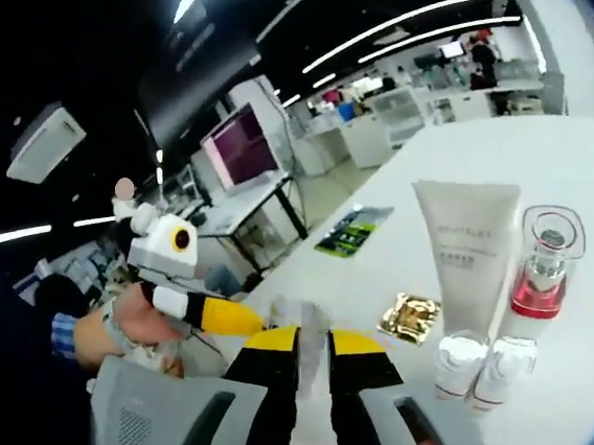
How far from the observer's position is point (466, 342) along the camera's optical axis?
76 mm

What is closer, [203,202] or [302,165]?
[203,202]

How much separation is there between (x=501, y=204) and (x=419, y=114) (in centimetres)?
195.4

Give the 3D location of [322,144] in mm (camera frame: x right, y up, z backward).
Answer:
(418, 1319, -3567)

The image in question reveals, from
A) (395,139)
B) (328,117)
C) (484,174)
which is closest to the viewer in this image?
(484,174)

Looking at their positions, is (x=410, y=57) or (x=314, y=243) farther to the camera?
(x=410, y=57)

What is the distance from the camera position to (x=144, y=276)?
0.170 meters

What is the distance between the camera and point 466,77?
1.805 metres

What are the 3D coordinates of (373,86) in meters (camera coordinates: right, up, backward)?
(1.664, 3.105, -4.091)

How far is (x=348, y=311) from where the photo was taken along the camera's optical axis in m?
0.287

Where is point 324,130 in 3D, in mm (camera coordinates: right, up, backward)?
(399, 1396, -3113)

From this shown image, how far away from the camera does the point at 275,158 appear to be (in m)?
0.600

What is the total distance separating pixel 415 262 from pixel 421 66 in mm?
5080

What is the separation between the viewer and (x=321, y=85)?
448.3 centimetres

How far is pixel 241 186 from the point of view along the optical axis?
2.451ft

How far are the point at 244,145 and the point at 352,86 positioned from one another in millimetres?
4836

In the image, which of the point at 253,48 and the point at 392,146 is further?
the point at 392,146

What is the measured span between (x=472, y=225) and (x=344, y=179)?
3.143 meters

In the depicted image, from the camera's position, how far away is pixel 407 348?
0.636 ft

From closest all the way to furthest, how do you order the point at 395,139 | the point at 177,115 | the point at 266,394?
1. the point at 266,394
2. the point at 177,115
3. the point at 395,139

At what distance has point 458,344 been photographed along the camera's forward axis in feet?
0.258

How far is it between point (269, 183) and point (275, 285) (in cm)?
30.8

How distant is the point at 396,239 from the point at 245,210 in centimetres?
36.3
